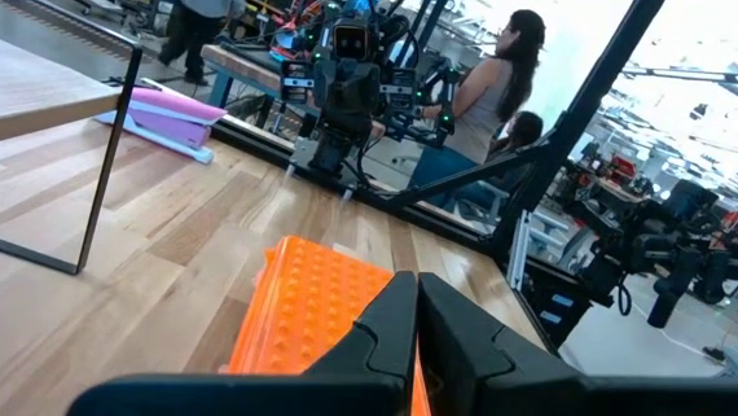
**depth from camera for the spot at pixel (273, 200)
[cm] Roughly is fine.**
Depth: 60 centimeters.

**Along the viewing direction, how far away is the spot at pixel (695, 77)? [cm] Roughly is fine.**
Around 328 centimeters.

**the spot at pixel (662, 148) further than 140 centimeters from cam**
yes

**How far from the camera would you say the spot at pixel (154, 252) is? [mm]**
It's 382 millimeters away.

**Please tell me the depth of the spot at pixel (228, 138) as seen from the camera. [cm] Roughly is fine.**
Maybe 74 centimeters.

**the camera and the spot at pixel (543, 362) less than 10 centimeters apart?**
yes

